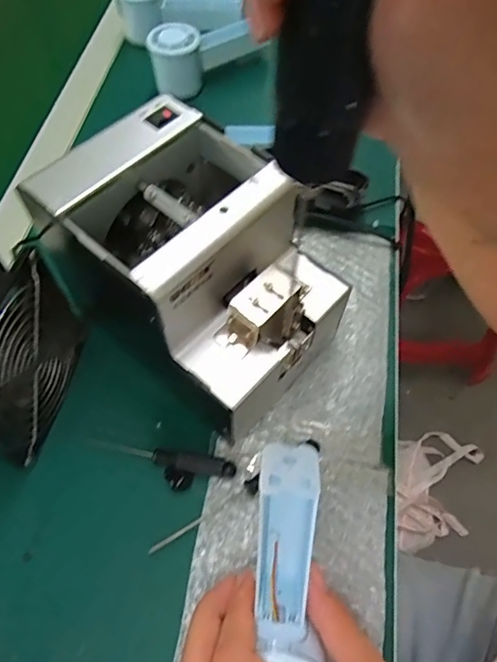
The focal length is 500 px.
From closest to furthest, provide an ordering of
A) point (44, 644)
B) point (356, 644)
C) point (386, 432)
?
point (356, 644) → point (44, 644) → point (386, 432)

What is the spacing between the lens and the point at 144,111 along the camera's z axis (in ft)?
1.086

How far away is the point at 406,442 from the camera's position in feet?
3.606

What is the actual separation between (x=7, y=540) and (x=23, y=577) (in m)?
0.028

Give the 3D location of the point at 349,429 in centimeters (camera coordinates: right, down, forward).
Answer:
(7.6, 7.3, 37.3)

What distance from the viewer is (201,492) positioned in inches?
13.76

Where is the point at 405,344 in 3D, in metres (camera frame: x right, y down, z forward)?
(0.335, 0.030, 1.063)

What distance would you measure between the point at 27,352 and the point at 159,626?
19.4 cm

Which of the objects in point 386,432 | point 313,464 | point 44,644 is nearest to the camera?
point 313,464

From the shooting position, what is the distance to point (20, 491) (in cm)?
35.1

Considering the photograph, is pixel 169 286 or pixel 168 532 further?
pixel 168 532

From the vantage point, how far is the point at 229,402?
304 millimetres

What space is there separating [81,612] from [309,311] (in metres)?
0.243

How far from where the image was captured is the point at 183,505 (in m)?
0.346

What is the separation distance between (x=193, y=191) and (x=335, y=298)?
135mm

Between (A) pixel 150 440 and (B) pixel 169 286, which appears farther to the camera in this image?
(A) pixel 150 440

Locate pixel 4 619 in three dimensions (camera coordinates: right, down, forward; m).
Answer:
(-0.152, 0.180, 0.310)

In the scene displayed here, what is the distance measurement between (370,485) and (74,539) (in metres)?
0.207

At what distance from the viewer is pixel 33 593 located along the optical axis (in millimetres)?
319

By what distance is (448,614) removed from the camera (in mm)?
471

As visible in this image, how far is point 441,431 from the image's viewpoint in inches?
43.62

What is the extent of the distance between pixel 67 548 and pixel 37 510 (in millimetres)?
35

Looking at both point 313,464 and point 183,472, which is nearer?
point 313,464
